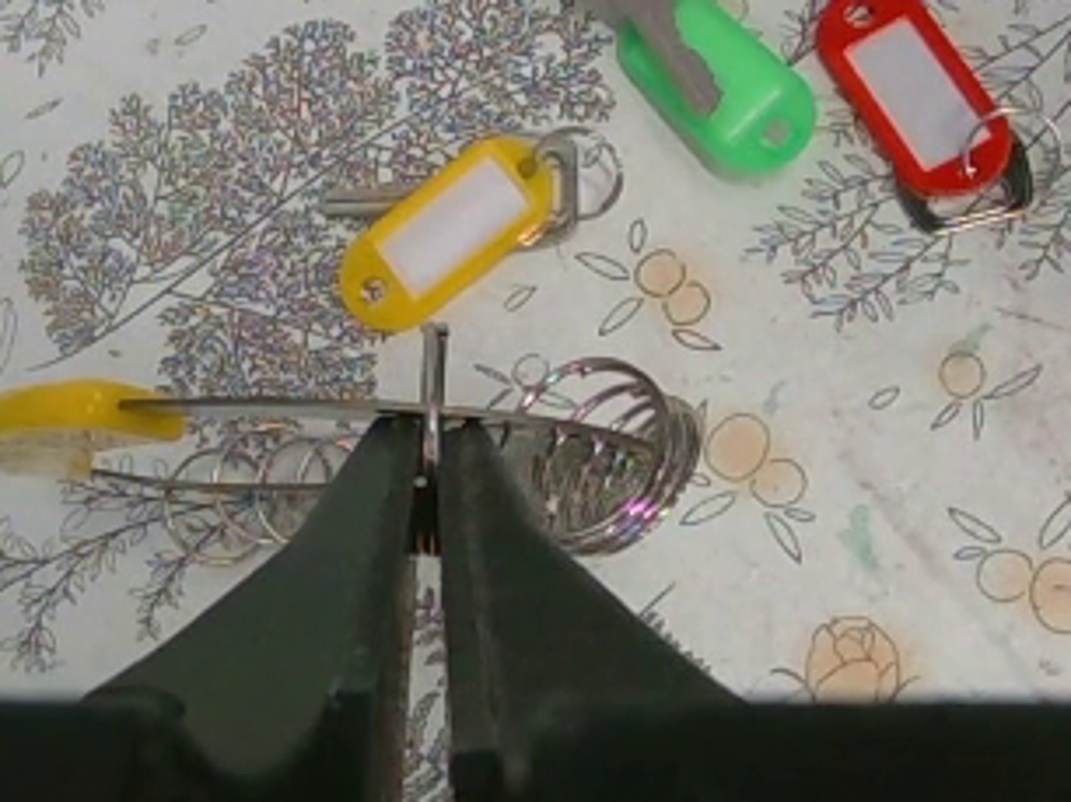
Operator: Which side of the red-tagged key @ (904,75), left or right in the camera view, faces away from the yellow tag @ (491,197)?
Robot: right
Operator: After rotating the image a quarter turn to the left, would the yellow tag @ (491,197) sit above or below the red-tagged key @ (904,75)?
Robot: below
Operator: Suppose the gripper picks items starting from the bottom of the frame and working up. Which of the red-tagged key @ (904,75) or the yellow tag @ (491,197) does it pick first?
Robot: the yellow tag
